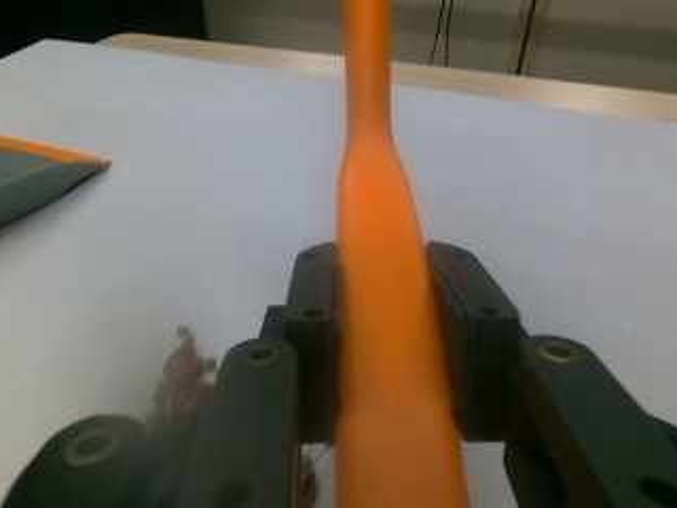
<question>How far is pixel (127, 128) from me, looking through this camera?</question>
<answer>approximately 33.2 cm</answer>
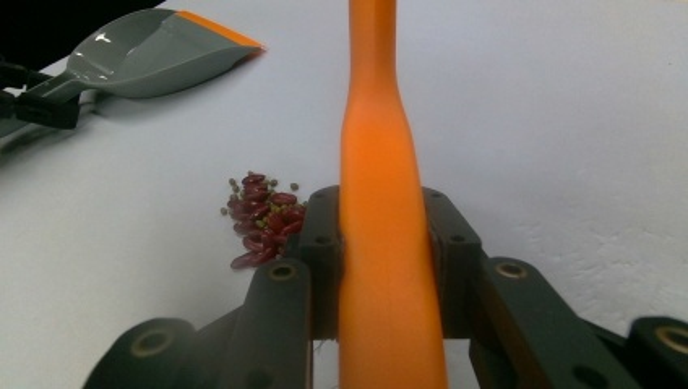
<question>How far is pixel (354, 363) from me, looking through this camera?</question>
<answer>approximately 6.9 cm</answer>
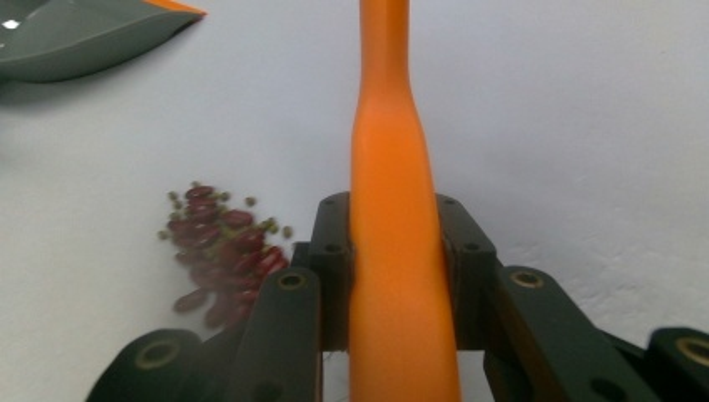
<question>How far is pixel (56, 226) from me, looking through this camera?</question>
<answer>approximately 19.6 cm</answer>
